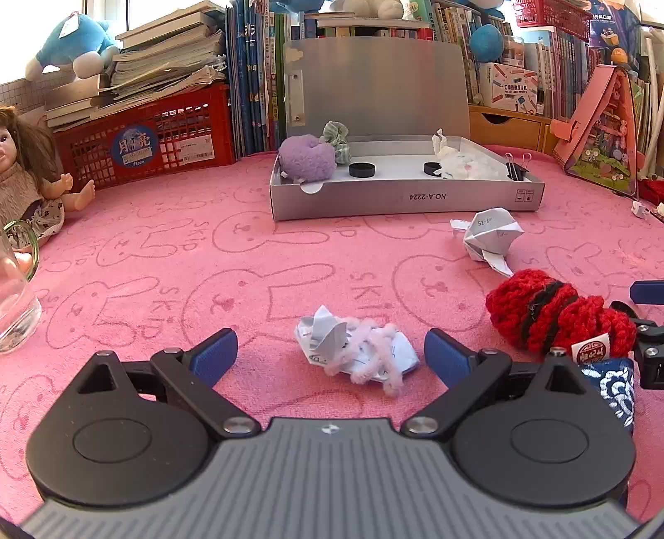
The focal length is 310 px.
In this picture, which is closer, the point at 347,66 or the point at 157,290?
the point at 157,290

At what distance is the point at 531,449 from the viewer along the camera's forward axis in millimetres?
45

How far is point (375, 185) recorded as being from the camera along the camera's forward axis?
0.901 ft

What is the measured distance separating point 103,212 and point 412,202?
41.7 centimetres

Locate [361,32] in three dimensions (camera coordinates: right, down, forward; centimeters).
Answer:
(5.4, -41.3, 45.0)

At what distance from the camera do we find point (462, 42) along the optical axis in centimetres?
47.6

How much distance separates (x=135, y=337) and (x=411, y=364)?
0.547 feet

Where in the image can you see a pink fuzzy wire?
(353, 352)

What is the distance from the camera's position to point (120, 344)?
0.527 ft

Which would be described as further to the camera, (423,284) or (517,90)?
(517,90)

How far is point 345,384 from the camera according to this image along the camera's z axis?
14.3cm

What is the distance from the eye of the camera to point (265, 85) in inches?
17.75

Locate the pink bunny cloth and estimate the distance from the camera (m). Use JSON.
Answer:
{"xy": [165, 265], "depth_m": 0.234}

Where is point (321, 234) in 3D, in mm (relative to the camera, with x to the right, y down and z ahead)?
(-9, -23, 266)

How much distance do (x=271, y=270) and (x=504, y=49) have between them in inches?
24.97

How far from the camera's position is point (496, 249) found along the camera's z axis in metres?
0.206

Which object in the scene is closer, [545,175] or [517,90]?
[545,175]

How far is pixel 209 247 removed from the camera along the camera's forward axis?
0.837 ft

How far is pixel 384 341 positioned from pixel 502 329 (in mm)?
65
